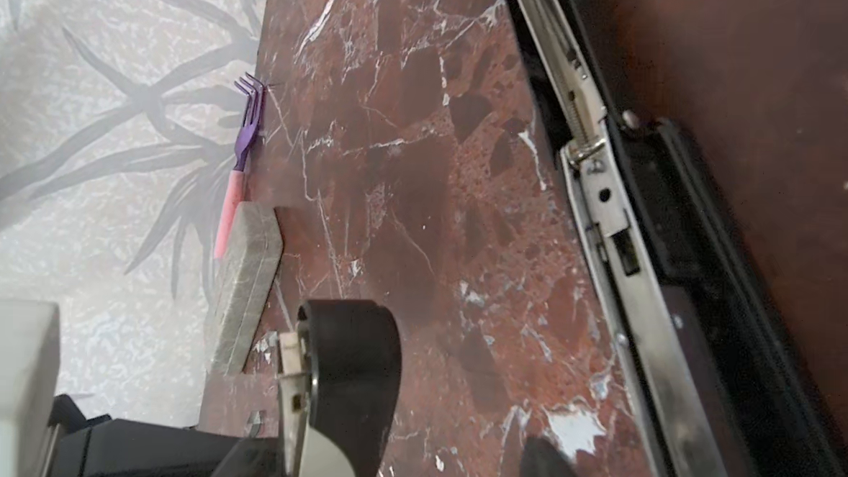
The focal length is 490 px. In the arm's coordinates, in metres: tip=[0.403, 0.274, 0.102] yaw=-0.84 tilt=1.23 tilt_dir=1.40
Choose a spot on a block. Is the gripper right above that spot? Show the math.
Block: pixel (245, 285)
Going straight down, the gripper lands at: (659, 433)
Offset right in the image ≈ -0.353 m
Offset up in the image ≈ 0.089 m
Image right, in the arm's axes = (cos(yaw), sin(yaw)) = (cos(-0.84), sin(-0.84)) = (0.667, -0.745)
Image up, in the arm's axes = (-sin(yaw), cos(yaw)) = (0.745, 0.667)
Move = offset right * image right + offset up * image up = -0.353 * (0.667, -0.745) + 0.089 * (0.745, 0.667) = (-0.169, 0.322) m
Target = tip + move = (0.403, 0.274) + (-0.169, 0.322) = (0.234, 0.596) m
Distance to move = sqrt((-0.169)^2 + 0.322^2) = 0.364 m
Lined up (within 0.02 m)? 0.364 >= 0.02, so no
